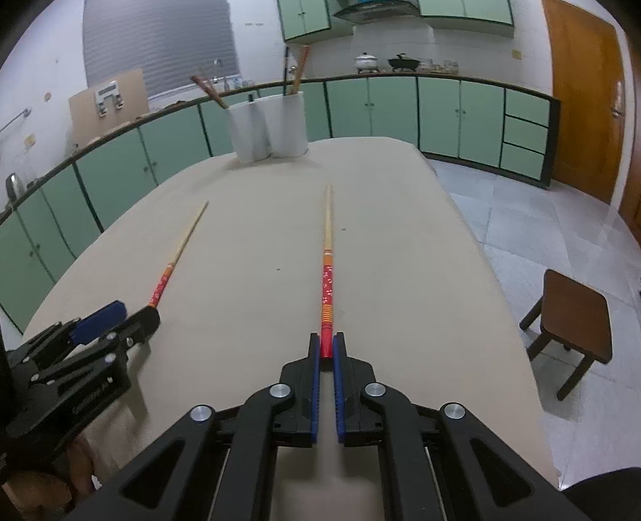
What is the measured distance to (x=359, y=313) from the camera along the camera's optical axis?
0.15m

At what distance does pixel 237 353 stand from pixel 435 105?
7.348 ft

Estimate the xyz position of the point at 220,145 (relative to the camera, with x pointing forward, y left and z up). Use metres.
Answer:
(1.559, 0.689, 0.802)

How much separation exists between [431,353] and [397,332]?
0.074 ft

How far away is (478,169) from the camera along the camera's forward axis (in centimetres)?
175.0

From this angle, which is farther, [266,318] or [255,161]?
[255,161]

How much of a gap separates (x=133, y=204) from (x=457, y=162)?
239.7 centimetres

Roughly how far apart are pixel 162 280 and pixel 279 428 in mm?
185

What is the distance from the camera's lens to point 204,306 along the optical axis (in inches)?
6.72

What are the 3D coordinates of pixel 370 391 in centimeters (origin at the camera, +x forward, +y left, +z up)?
(7.5, -1.6, -4.3)

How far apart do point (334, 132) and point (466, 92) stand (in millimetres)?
1391

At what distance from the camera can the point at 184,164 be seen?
4.608ft

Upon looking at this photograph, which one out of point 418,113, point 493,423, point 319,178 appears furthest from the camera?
point 418,113

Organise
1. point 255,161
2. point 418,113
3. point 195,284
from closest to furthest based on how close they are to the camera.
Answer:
point 195,284 < point 255,161 < point 418,113

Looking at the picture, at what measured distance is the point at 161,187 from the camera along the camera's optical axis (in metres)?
0.49

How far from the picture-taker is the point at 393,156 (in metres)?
0.39

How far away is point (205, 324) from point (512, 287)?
99.4 centimetres

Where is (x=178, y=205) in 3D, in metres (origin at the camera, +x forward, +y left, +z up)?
(0.358, 0.226, 0.090)

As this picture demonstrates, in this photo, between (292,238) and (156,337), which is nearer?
(156,337)

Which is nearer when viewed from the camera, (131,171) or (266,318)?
(266,318)

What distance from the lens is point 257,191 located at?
1.093ft

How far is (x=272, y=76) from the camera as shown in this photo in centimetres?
217.1

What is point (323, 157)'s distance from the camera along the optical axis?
42.3 cm
